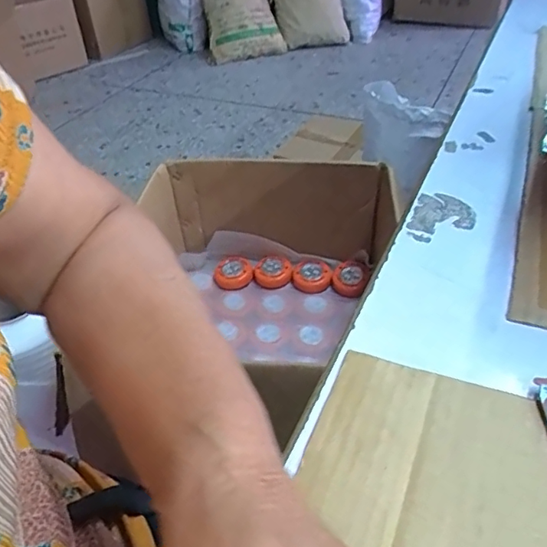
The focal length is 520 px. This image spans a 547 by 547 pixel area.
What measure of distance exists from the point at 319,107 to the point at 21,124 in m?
2.305

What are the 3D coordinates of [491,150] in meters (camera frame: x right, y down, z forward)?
(0.176, -0.099, 0.418)

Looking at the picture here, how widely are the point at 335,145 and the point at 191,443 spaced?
1.377 meters

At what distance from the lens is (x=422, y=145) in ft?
2.821

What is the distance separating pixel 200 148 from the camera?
7.242 ft

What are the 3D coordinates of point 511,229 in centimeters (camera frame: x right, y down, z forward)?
(15.3, -2.8, 33.4)

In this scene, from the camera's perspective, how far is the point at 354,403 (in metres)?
0.234

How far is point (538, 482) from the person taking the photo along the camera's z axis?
0.669 ft

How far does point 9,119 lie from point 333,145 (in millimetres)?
1303

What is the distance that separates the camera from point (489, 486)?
204mm

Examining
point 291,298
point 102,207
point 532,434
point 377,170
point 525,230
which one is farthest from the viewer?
point 291,298

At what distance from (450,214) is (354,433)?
0.602 feet

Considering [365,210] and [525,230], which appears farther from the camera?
[365,210]

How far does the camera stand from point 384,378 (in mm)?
245

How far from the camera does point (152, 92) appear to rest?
2752 mm

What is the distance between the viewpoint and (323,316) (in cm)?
86.5

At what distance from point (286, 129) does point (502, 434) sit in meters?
2.180

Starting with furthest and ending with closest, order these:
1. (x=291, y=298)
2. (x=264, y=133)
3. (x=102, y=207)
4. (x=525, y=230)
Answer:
1. (x=264, y=133)
2. (x=291, y=298)
3. (x=525, y=230)
4. (x=102, y=207)

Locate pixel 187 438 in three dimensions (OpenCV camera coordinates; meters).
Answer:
(-0.026, 0.049, 0.155)

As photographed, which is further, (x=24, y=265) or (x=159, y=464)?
(x=24, y=265)

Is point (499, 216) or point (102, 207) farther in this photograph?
point (499, 216)

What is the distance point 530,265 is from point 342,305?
0.573 m

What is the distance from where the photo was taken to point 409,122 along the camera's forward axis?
0.832 m
